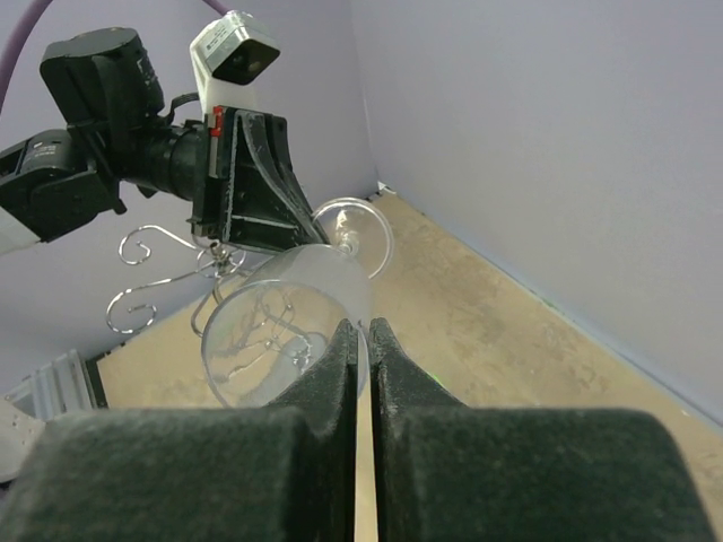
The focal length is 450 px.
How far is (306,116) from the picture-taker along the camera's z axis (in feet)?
2.874

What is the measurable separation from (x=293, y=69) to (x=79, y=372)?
0.691 meters

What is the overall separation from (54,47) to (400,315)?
0.609 m

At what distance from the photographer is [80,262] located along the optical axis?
76.9 centimetres

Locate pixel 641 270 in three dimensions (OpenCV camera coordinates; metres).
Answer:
(0.362, -0.009, 0.584)

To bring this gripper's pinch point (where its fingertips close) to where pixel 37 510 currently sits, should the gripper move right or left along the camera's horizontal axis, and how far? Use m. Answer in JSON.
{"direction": "left", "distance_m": 0.022}

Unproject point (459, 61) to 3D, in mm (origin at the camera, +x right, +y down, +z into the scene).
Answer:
(135, -323, 660)

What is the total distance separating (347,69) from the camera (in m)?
0.866

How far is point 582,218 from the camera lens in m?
0.621

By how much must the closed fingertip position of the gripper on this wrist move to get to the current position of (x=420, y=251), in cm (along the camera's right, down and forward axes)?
(10.5, -6.7, 74.5)

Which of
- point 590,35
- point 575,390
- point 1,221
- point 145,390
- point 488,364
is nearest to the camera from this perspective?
point 1,221

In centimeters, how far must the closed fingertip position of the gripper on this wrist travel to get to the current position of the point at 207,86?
24.1

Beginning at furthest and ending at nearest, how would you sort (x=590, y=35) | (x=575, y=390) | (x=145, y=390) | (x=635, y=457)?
1. (x=145, y=390)
2. (x=575, y=390)
3. (x=590, y=35)
4. (x=635, y=457)

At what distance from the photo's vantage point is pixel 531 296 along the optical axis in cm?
77.8

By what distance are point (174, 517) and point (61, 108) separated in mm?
381

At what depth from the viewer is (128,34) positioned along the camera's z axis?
0.310m

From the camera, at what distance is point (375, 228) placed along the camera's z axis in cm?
33.4

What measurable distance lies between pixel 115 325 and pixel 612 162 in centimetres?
90.0

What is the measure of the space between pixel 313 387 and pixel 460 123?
0.715 meters

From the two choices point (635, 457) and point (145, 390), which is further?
point (145, 390)

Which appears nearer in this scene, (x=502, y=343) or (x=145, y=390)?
(x=502, y=343)

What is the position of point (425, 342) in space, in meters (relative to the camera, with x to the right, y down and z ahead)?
(0.095, 0.111, 0.750)

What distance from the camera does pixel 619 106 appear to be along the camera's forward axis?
0.492 meters

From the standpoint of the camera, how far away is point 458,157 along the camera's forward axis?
0.782 m

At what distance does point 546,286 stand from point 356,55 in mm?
566

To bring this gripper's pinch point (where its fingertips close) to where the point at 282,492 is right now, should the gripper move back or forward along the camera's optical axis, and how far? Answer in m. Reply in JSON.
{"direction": "back", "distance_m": 0.117}

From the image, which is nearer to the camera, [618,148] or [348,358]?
[348,358]
